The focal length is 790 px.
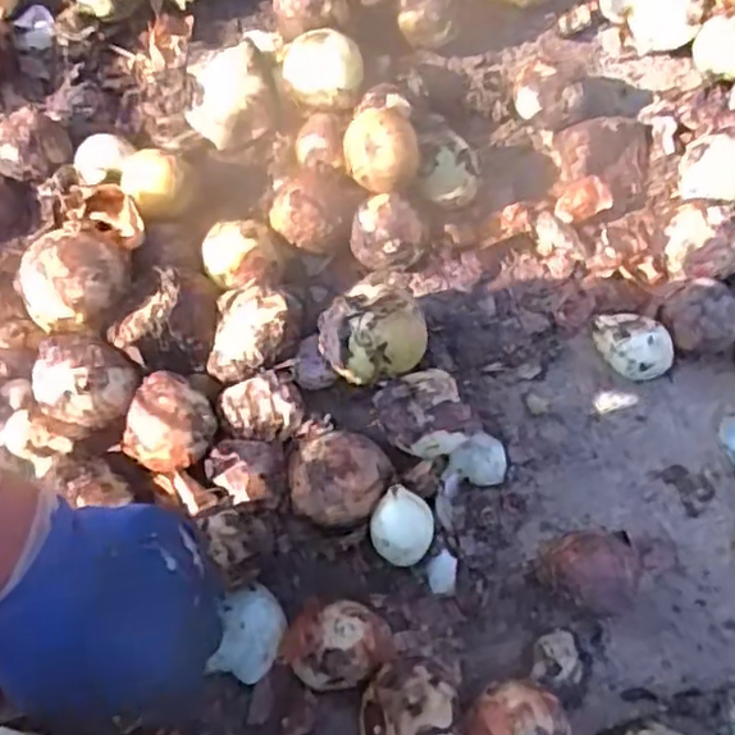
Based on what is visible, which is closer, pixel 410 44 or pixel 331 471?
pixel 331 471

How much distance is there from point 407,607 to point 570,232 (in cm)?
30.0

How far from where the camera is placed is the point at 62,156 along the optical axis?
0.543 m

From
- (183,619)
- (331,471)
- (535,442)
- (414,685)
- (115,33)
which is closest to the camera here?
(183,619)

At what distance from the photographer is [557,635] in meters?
0.498

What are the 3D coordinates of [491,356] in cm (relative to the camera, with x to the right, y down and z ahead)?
(8.7, -0.8, 55.7)

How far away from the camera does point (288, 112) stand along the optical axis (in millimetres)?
585

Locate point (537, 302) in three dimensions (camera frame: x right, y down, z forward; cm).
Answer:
(12.5, -4.8, 58.1)

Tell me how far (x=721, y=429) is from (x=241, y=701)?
0.365 meters

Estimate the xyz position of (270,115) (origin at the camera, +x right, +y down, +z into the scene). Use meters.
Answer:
(-0.072, -0.188, 0.589)

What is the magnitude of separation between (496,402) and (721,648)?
210 millimetres

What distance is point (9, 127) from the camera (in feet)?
1.738

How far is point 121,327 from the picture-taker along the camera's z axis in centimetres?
50.1

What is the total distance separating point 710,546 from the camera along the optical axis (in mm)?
525

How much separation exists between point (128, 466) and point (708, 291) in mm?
408

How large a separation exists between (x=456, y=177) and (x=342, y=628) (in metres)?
0.314

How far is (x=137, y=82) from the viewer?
0.595m

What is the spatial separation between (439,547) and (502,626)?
6.3 centimetres

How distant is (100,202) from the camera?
53.5 cm

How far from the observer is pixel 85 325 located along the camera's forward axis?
50.6 centimetres

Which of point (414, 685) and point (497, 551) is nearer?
point (414, 685)

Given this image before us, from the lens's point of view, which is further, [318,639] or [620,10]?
[620,10]

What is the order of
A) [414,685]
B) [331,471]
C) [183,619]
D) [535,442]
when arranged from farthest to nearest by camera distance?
[535,442]
[331,471]
[414,685]
[183,619]
